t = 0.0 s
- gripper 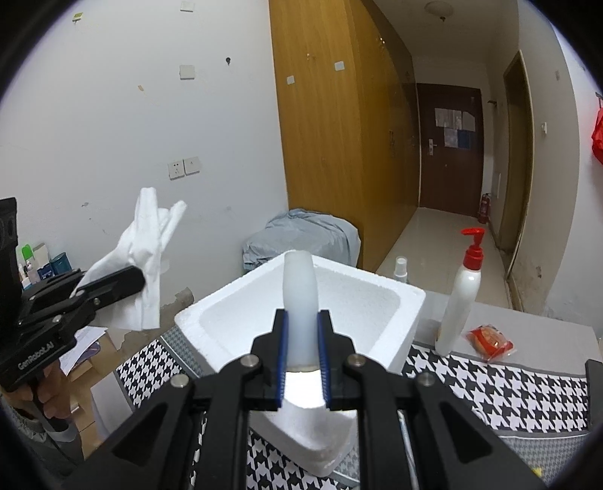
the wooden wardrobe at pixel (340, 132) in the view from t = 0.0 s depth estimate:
1.22 meters
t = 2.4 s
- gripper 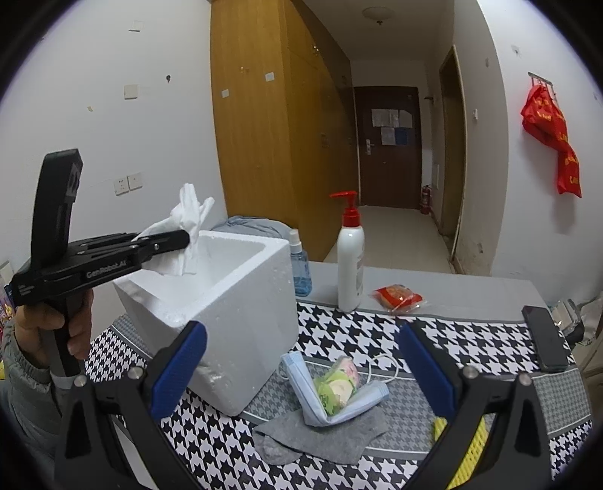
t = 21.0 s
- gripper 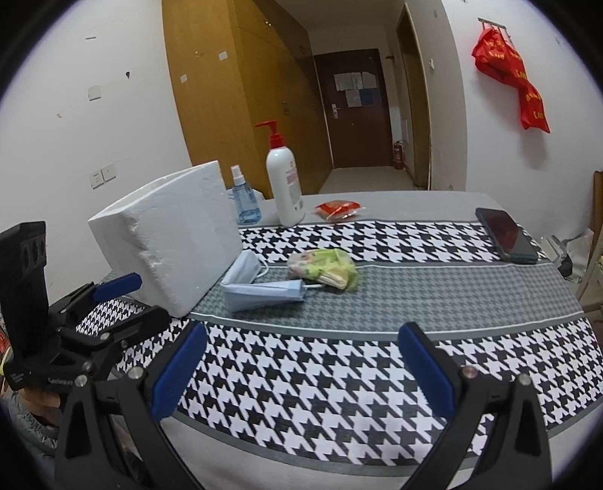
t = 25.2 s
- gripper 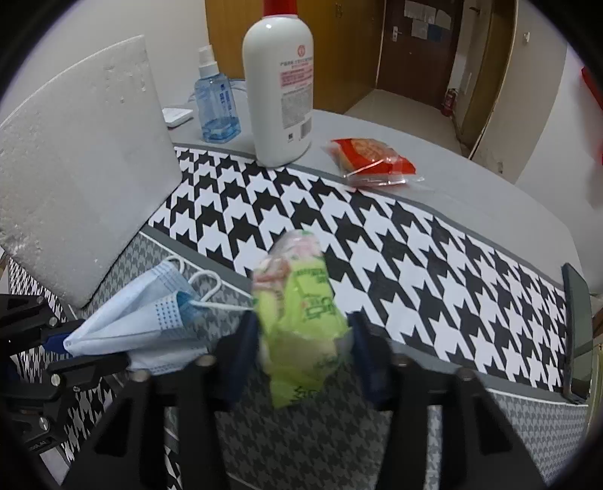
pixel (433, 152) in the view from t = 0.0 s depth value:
2.90 meters
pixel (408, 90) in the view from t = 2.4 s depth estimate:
2.63 meters
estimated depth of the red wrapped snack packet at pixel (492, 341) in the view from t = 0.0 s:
0.26 meters
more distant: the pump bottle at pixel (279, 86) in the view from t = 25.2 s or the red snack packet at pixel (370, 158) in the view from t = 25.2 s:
The red snack packet
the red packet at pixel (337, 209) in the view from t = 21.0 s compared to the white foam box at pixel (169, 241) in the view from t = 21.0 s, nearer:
The white foam box
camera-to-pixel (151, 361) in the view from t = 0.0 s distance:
0.32 meters
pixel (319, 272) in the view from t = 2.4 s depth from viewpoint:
0.52 meters
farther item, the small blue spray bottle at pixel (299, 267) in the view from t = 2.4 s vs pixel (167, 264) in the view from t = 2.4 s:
The small blue spray bottle at pixel (299, 267) in the view from t = 2.4 s
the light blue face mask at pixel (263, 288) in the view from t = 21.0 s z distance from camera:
0.23 meters
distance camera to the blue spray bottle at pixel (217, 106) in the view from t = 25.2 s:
0.22 meters
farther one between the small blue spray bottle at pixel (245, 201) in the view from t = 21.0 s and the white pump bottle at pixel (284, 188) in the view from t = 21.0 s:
The small blue spray bottle
